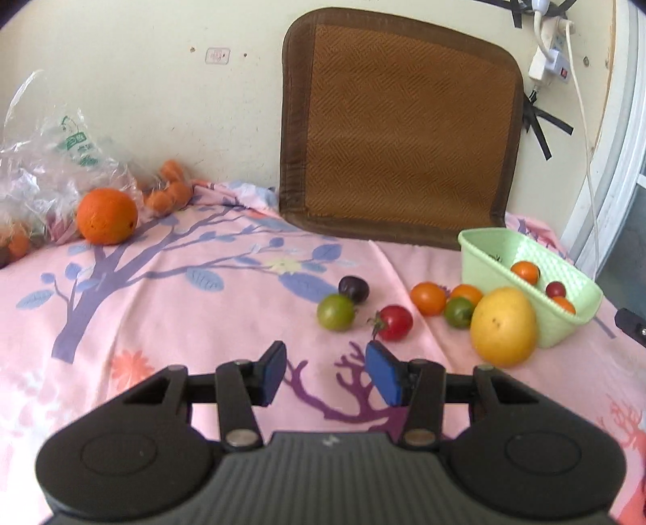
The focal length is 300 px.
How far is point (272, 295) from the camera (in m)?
0.247
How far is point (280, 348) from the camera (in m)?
0.131
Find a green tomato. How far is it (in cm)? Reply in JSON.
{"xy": [336, 312], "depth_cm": 21.4}
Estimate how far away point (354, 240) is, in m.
0.370
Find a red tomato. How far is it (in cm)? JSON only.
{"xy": [393, 322], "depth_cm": 21.2}
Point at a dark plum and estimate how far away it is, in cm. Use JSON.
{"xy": [353, 289], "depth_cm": 24.5}
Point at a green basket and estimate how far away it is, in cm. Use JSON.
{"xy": [565, 323], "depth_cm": 20.4}
